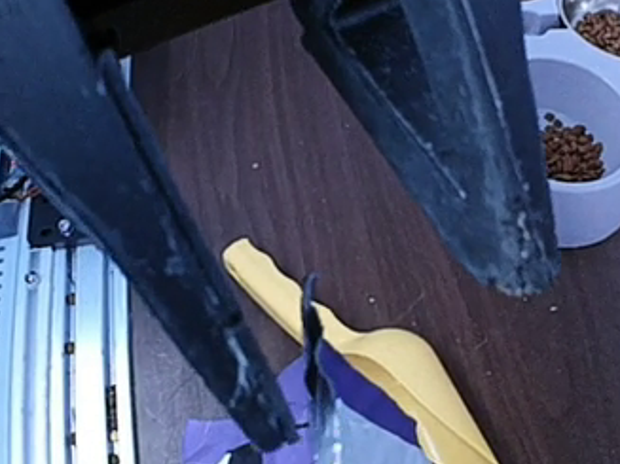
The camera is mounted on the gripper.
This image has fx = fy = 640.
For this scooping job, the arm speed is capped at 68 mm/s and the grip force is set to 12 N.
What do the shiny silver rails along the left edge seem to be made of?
They seem to be made of metal.

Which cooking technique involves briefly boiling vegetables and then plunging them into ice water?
Blanching

What distance is the grey double bowl at 607,209 from the camera at? (in m)
approx. 0.424m

Point 442,254 is how far from the camera? (in m)
approx. 0.447m

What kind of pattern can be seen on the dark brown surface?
A wood grain pattern

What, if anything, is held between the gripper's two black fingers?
The gripper is open and doesn't appear to be holding anything.

Depth reading at point 334,127? (in m)
approx. 0.512m

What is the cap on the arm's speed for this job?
The arm's speed is capped at 68 mm/s.

